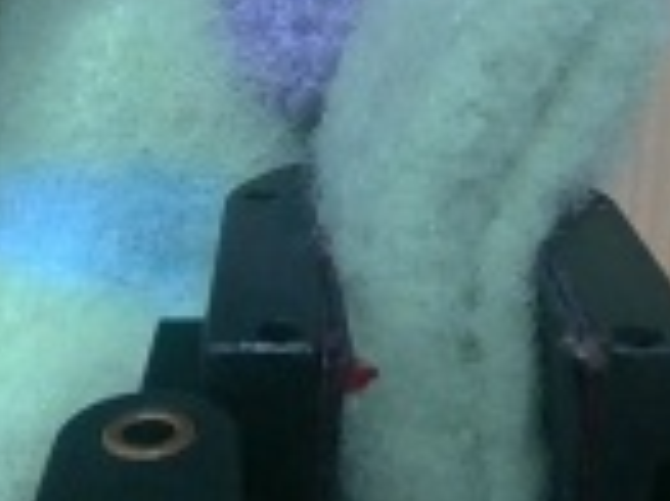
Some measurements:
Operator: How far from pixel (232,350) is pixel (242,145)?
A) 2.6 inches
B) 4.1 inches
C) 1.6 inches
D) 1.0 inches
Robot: C
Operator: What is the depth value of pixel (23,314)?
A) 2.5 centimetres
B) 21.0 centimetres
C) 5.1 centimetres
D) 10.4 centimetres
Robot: D
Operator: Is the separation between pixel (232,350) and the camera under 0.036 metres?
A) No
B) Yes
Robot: A
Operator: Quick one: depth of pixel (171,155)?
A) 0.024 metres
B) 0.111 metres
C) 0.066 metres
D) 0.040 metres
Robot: B
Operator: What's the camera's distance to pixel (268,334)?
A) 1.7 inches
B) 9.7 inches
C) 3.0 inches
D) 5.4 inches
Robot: C
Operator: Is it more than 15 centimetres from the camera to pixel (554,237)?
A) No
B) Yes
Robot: A
